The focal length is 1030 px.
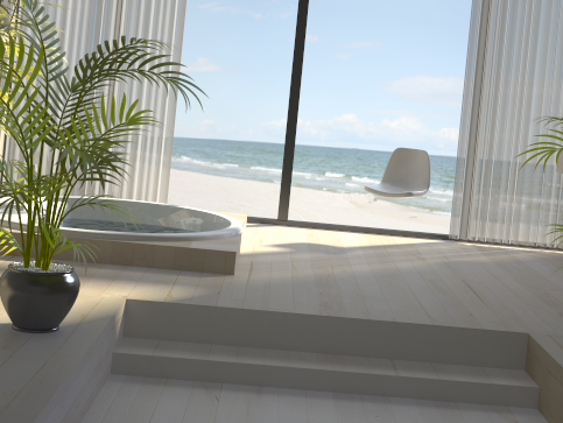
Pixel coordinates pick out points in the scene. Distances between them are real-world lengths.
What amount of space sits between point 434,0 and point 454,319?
13.4 m

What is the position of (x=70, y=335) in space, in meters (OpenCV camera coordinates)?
(-0.79, 0.46, 4.02)

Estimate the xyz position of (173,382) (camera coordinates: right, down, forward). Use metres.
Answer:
(-0.45, 0.71, 4.45)

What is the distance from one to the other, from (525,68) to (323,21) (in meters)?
10.5

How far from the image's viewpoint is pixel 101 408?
13.3 ft

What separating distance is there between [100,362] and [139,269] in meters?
1.31

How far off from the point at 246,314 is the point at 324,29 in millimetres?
13472

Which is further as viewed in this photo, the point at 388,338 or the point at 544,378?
the point at 388,338

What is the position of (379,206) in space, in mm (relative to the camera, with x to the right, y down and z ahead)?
(1706, -85, 17981)

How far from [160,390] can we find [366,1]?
46.3 ft

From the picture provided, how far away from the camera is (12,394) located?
10.7 ft

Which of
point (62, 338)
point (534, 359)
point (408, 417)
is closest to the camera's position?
point (62, 338)

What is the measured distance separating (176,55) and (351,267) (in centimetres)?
231

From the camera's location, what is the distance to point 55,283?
155 inches

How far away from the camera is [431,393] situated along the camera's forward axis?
14.8ft

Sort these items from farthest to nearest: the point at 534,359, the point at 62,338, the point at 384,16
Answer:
the point at 384,16, the point at 534,359, the point at 62,338

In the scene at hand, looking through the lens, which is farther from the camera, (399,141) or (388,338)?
(399,141)

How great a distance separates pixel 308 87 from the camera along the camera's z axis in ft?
58.4

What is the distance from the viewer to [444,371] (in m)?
4.64

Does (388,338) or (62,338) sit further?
(388,338)

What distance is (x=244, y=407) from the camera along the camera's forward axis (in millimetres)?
4201

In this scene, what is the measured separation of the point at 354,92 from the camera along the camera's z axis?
1779 cm

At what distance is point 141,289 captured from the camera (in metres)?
4.97
